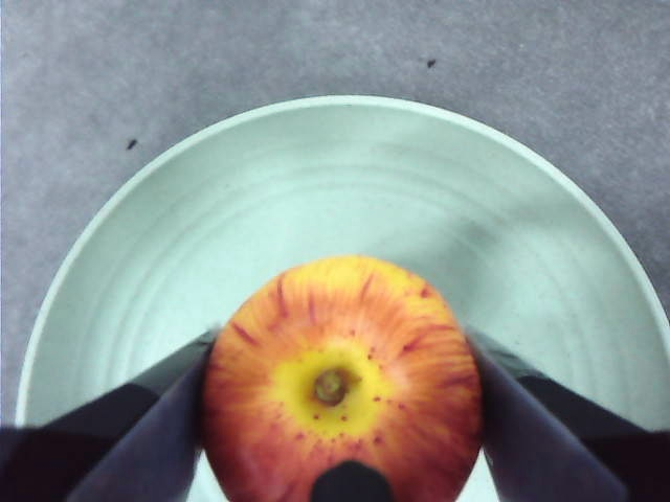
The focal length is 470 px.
Distance of the surface at [269, 397] from the lens? Give it in cm. Reply in plain English. Depth: 9.8 cm.
What distance is the apple seen at [341, 378] from the camera at? Give it in cm. Reply in plain English. 10.0 cm or so.
How far would I have to move to get from the plate seen at [345, 166] to the apple seen at [341, 378] in a straight line? Give it in cm. Reply in plain English. About 10.2 cm.
Looking at this photo, what's the depth of the plate seen at [345, 166]? Give it in cm. Reply in plain English. The plate seen at [345, 166] sits about 18.2 cm away.
What distance is the surface at [642, 260] from the camera at? Give it in cm. Reply in plain English. Close to 16.9 cm.
